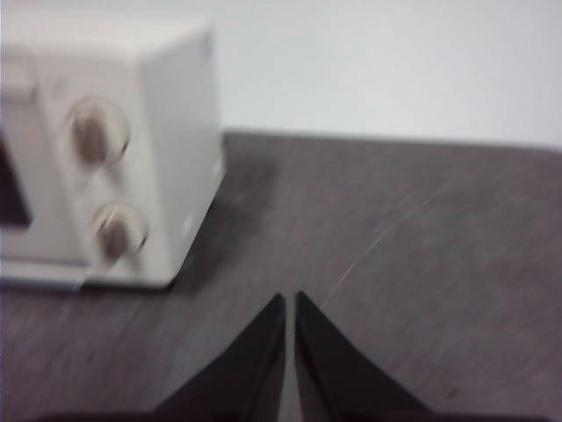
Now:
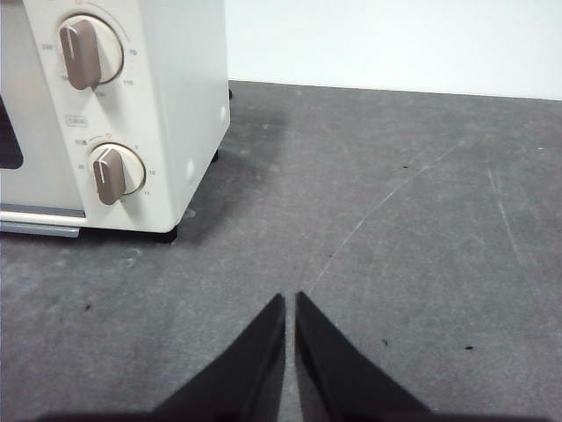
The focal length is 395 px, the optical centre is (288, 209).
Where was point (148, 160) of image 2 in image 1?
[148, 221]
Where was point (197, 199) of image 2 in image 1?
[194, 249]
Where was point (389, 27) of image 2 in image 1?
[372, 81]
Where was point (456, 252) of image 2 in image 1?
[435, 298]
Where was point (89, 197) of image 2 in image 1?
[93, 254]
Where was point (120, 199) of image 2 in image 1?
[122, 255]
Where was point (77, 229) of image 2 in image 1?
[81, 282]
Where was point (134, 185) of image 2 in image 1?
[135, 245]
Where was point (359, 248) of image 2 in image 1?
[345, 295]
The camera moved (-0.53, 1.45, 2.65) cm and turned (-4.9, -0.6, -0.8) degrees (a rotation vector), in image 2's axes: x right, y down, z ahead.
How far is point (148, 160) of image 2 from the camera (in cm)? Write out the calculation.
Match in image 1: (148, 221)
Lens distortion: small
With the camera's turn undone = (148, 221) rotated by (4.9, 0.6, 0.8) degrees = (153, 185)
Shift in y = 185 - 160 = 25 px
Pixels from centre = 185 - 209 = -24 px
Depth = (focal length * move down - pixels from centre * move ahead) / shift = (395 * 1.45 - (-24) * 2.65) / 25 = (572.75 - (-63.6)) / 25 = 636.35 / 25 = 25.5 cm
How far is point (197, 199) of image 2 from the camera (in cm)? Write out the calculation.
Match in image 1: (194, 249)
Lens distortion: small
With the camera's turn undone = (194, 249) rotated by (4.9, 0.6, 0.8) degrees = (198, 214)
Shift in y = 214 - 199 = 15 px
Pixels from centre = 214 - 209 = 5 px
Depth = (focal length * move down - pixels from centre * move ahead) / shift = (395 * 1.45 - 5 * 2.65) / 15 = (572.75 - 13.25) / 15 = 559.5 / 15 = 37.3 cm
